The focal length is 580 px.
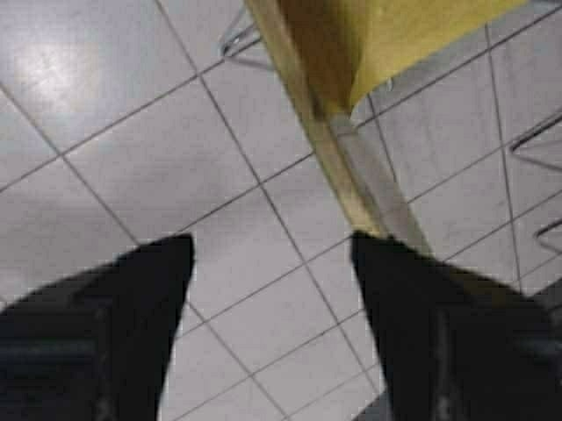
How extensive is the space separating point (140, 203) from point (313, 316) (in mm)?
494

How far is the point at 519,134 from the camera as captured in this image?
1.248 meters

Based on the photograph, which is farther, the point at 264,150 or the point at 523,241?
the point at 523,241

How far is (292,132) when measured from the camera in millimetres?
1004

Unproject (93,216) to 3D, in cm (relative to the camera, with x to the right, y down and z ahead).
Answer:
(-31.1, -1.8, 95.7)

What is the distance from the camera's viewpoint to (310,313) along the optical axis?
1276mm

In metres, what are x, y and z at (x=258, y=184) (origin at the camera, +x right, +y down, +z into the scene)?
(-0.043, -0.075, 1.038)

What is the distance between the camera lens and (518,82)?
45.24 inches

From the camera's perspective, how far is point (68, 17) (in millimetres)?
779

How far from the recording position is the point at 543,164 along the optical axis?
1297 mm

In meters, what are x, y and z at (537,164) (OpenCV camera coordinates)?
(0.566, -0.139, 1.293)

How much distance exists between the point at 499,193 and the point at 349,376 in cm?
57.3

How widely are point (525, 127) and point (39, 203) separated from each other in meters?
0.947

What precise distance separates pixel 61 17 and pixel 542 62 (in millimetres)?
886

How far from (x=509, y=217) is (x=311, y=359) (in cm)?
56.2

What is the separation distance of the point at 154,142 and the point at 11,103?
210 mm

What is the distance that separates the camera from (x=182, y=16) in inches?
32.67

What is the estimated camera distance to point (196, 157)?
963 millimetres

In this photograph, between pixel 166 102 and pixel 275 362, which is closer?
pixel 166 102

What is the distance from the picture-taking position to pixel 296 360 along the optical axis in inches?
53.08
